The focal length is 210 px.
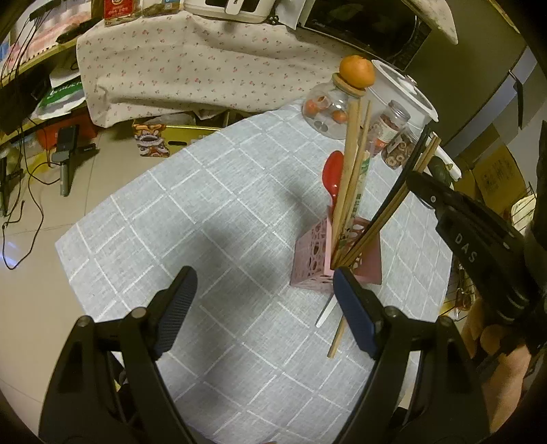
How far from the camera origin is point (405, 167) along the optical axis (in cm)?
18.9

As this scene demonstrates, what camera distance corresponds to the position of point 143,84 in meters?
0.406

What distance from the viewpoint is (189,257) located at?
0.827 ft

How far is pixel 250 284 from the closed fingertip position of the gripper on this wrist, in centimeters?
14.1

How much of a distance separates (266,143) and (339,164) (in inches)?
8.68

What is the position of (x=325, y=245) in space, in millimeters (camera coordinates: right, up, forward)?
(60, -29, 201)

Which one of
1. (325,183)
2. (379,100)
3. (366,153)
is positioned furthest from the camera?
(379,100)

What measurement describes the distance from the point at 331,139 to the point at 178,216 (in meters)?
0.362

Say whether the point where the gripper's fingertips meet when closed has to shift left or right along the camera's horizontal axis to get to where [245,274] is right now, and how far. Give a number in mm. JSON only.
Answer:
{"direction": "left", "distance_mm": 24}

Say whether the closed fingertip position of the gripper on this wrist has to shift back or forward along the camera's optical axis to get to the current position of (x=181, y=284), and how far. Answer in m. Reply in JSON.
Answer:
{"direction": "back", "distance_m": 0.036}

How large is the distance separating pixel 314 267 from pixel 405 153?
0.412 m

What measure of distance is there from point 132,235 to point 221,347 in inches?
7.22

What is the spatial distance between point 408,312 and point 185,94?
2.386 ft

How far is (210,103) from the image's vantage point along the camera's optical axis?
50.8cm

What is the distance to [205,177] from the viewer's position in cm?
30.7

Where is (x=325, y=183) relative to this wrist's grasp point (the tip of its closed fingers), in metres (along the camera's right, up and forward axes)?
(0.059, 0.065, 0.063)

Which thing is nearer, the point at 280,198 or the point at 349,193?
the point at 349,193

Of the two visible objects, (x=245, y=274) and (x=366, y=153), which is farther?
(x=245, y=274)

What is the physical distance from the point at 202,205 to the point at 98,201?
44.6cm

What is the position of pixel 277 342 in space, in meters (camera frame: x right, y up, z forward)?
(0.017, -0.162, 0.234)

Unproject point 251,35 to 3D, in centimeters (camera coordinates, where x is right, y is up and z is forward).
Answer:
(-3.2, 45.9, 39.0)

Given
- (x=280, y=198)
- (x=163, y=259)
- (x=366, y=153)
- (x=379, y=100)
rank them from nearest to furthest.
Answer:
1. (x=366, y=153)
2. (x=163, y=259)
3. (x=280, y=198)
4. (x=379, y=100)

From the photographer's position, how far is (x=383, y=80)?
1.192ft

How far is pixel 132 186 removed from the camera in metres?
0.268

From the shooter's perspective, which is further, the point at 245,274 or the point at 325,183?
the point at 245,274

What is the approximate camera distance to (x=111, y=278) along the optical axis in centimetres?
20.7

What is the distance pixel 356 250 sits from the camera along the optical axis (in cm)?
22.3
